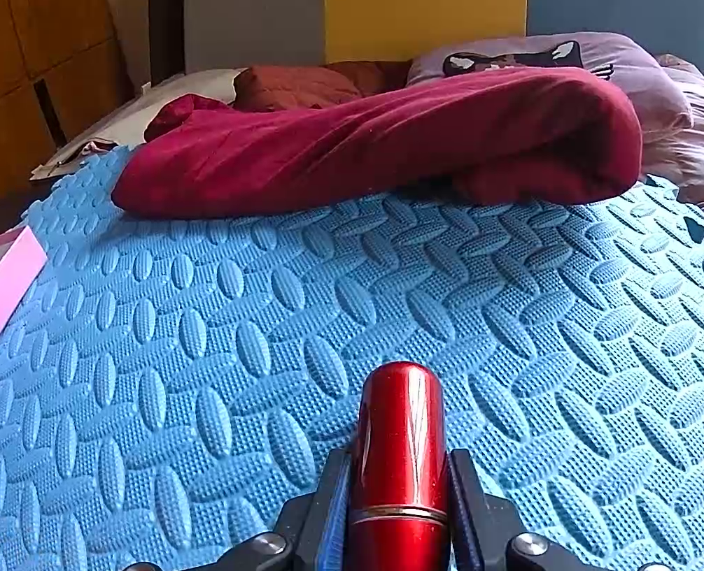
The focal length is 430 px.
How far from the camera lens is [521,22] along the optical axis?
24.47 inches

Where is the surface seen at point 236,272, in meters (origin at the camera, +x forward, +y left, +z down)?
(0.204, 0.056, -0.007)

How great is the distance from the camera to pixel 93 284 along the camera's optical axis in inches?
8.66

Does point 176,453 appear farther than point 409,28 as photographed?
No

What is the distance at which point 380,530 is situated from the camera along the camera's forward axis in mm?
88

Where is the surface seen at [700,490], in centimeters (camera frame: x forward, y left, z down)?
(9.5, -11.6, 6.5)

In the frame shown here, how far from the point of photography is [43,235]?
292 mm

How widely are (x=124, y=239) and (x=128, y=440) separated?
0.154 m

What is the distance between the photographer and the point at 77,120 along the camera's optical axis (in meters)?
1.080

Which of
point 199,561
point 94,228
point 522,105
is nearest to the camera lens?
point 199,561

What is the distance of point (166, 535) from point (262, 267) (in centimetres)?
12.8

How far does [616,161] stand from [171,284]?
0.742ft

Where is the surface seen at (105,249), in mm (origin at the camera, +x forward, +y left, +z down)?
(247, 160, -28)

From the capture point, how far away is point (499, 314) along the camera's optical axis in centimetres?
16.4

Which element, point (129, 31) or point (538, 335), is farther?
point (129, 31)

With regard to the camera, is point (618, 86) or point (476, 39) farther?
point (476, 39)

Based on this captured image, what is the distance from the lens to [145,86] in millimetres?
785

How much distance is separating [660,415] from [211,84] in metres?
0.745

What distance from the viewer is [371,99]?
250mm

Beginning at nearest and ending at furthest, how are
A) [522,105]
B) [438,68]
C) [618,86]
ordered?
[522,105] → [618,86] → [438,68]

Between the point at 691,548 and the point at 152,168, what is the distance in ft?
1.060

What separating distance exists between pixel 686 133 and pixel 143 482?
505mm

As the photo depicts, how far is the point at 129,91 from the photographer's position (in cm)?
127.1
